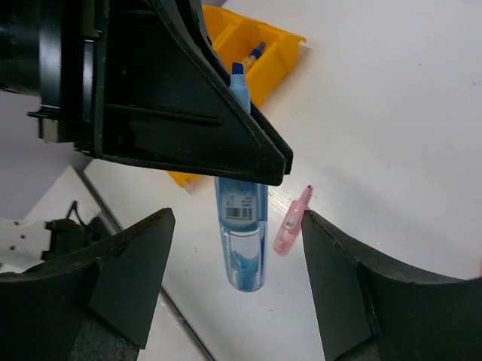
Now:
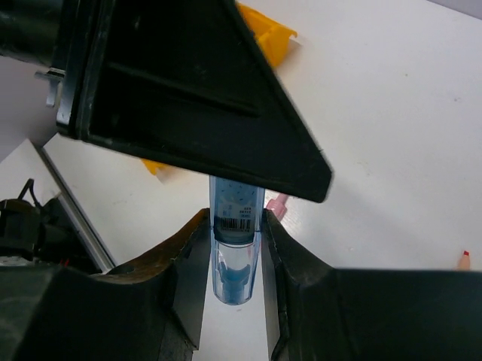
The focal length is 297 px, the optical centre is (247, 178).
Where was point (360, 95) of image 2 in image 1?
[373, 90]
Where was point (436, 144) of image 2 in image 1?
[456, 130]
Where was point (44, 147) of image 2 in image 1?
[84, 171]
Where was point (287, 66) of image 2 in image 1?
[299, 71]
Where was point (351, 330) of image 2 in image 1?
on the gripper
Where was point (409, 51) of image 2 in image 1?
[420, 40]
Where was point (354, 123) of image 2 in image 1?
[369, 118]
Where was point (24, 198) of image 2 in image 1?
[70, 217]
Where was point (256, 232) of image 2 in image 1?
[259, 220]
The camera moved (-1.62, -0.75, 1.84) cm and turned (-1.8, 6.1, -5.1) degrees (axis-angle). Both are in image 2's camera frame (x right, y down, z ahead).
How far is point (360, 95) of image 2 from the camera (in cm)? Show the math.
In image 1: (373, 90)
Lens distortion: small
With the camera's turn undone = (373, 90) rotated by (1.8, -6.1, 5.1) degrees = (346, 93)
Shift in x = 346 − 360 = -14 px
Pixels from centre = 346 − 247 = 99 px
Depth = (focal length × move right − pixels from centre × move ahead) ÷ shift = (297 × (-1.62) − 99 × 1.84) ÷ (-14) = (-481.14 − 182.16) ÷ (-14) = -663.3 ÷ (-14) = 47.4 cm
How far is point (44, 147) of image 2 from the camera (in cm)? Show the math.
In image 1: (84, 171)
Lens distortion: small
With the camera's turn undone = (84, 171) rotated by (1.8, -6.1, 5.1) degrees = (42, 144)
Shift in y = 144 − 147 = -3 px, too small to triangulate
Depth by eye ≈ 64.6 cm
